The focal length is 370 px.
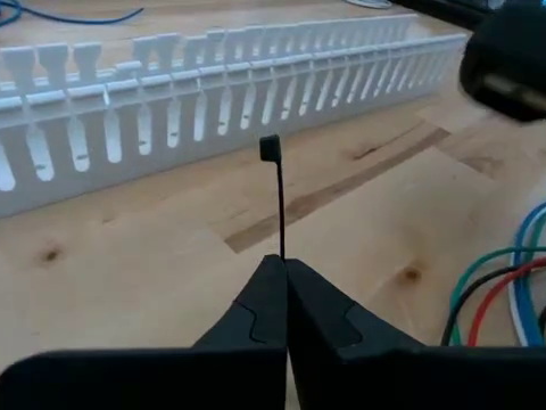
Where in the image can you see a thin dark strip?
(281, 214)

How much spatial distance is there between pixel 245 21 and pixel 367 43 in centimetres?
15.8

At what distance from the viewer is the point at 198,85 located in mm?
166

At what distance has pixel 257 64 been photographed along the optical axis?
181mm

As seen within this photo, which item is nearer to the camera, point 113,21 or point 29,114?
point 29,114

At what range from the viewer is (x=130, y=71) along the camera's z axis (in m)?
0.178

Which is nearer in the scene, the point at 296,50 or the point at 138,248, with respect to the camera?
the point at 138,248

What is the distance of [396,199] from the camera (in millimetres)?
200

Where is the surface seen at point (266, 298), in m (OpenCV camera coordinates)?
(-0.001, 0.019, 0.076)

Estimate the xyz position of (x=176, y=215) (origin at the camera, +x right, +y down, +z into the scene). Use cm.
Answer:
(-4.3, 0.5, 16.1)

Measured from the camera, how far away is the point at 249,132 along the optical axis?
0.206m

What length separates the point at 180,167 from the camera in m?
0.187

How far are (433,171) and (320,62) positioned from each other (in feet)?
0.311

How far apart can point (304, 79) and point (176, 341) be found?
153 millimetres

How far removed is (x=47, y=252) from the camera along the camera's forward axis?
0.442ft

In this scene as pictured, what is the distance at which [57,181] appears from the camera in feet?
0.490

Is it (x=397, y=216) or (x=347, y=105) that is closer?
(x=397, y=216)

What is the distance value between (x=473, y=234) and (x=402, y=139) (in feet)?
0.281
